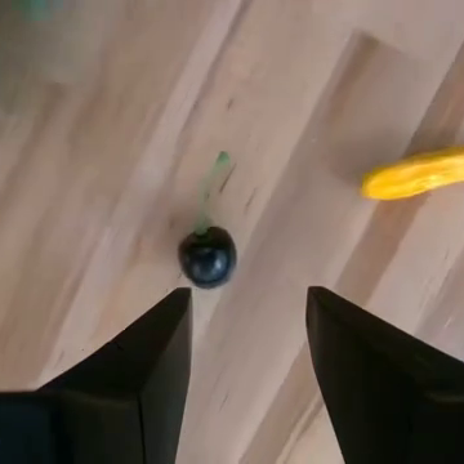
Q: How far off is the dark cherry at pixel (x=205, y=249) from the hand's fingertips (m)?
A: About 0.057 metres.
